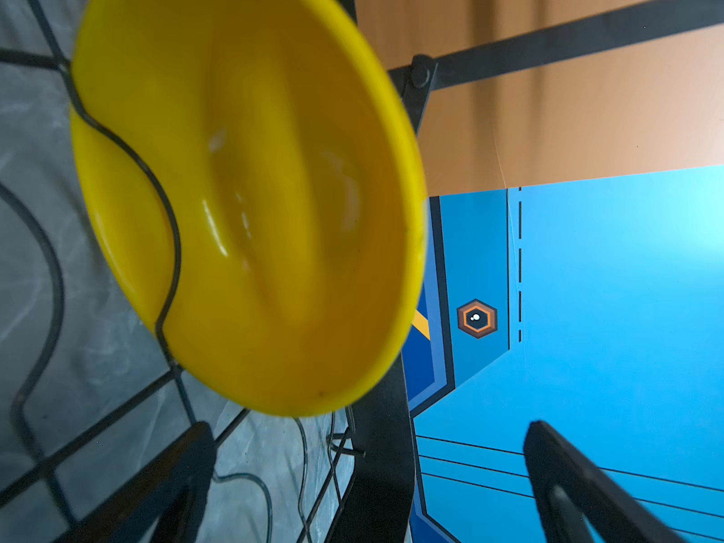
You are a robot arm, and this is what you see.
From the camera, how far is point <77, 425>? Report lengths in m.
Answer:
0.101 meters
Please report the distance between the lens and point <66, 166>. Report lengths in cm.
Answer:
9.9 centimeters
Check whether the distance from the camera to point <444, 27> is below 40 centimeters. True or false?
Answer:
True
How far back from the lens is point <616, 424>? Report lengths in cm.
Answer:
32.8 centimeters
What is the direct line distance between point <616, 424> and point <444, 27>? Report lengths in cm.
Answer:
41.6 centimeters
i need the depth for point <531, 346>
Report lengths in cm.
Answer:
33.0 centimeters
